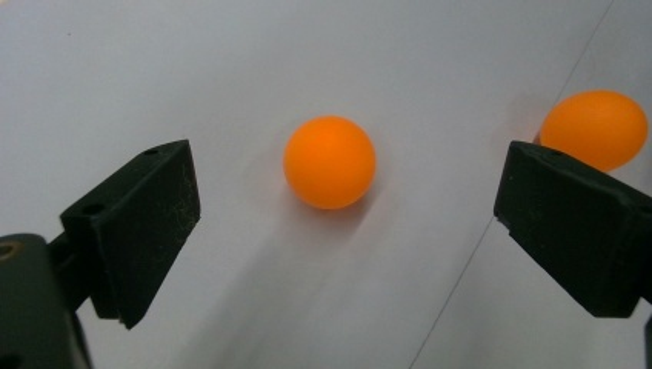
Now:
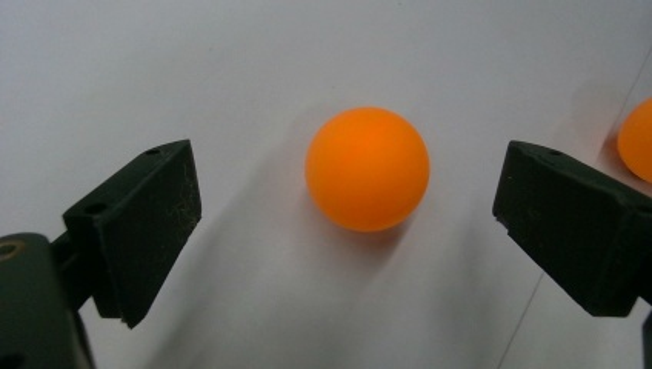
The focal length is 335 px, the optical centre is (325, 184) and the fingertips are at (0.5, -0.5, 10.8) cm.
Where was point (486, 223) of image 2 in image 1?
[434, 205]
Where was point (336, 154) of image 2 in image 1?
[305, 150]
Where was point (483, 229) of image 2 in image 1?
[431, 209]
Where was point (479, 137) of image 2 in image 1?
[429, 139]
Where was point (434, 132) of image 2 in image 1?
[392, 136]
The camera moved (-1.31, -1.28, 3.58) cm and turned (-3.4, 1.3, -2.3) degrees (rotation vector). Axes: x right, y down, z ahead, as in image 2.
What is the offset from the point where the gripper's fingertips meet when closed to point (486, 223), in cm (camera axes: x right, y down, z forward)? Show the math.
In image 1: (434, 205)
Lens distortion: small
Corrected for the turn = (434, 205) rotated by (3.4, -1.3, 2.3) degrees = (425, 189)
Parallax in x = 425 - 486 = -61 px
Pixels from centre = 425 - 325 = 100 px
Depth = (focal length * move right - pixels from centre * move ahead) / parallax = (335 * (-1.31) - 100 * 3.58) / (-61) = (-438.85 - 358) / (-61) = -796.85 / (-61) = 13.1 cm
Right of the camera = (x - centre x) * depth / focal length = (486 - 325) * 13.1 / 335 = 6.3 cm
Down from the camera = (y - centre y) * depth / focal length = (223 - 184) * 13.1 / 335 = 1.5 cm
Offset = (right, down, depth) - fingertips = (6.3, 1.5, 13.1) - (0.5, -0.5, 10.8) = (5.8, 2.0, 2.3) cm
Would the fingertips close on that exact spot? no
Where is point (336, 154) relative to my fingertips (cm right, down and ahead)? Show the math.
In image 1: (305, 150)
Lens distortion: small
Corrected for the turn = (305, 150) rotated by (3.4, -1.3, 2.3) degrees = (299, 129)
Parallax in x = 299 - 336 = -37 px
Pixels from centre = 299 - 325 = -26 px
Depth = (focal length * move right - pixels from centre * move ahead) / parallax = (335 * (-1.31) - (-26) * 3.58) / (-37) = (-438.85 - (-93.08)) / (-37) = -345.77 / (-37) = 9.3 cm
Right of the camera = (x - centre x) * depth / focal length = (336 - 325) * 9.3 / 335 = 0.3 cm
Down from the camera = (y - centre y) * depth / focal length = (154 - 184) * 9.3 / 335 = -0.8 cm
Offset = (right, down, depth) - fingertips = (0.3, -0.8, 9.3) - (0.5, -0.5, 10.8) = (-0.2, -0.3, -1.5) cm
Would the fingertips close on that exact spot? yes
